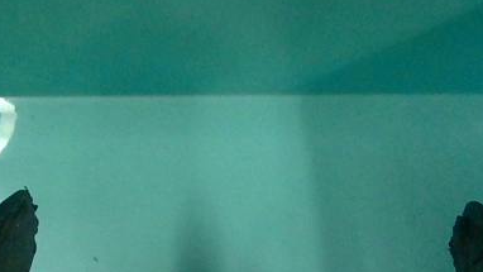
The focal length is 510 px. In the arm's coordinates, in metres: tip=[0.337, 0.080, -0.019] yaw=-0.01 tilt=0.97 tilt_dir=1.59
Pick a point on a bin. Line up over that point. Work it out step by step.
Bin: pixel (257, 62)
Where the gripper would land: (234, 258)
Gap right in the image ≈ 0.007 m
Gap up in the image ≈ 0.057 m
Image right, in the arm's axes = (cos(yaw), sin(yaw)) = (cos(-0.01), sin(-0.01)) = (1.000, -0.010)
Image up, in the arm's axes = (-sin(yaw), cos(yaw)) = (0.010, 1.000)
Move = gap right × image right + gap up × image up = 0.007 × (1.000, -0.010) + 0.057 × (0.010, 1.000) = (0.008, 0.057) m
Goal = tip + move = (0.337, 0.080) + (0.008, 0.057) = (0.345, 0.137) m
Length of the move = √(0.008² + 0.057²) = 0.058 m
Lined up already (within 0.02 m)? 0.058 ≥ 0.02, so no
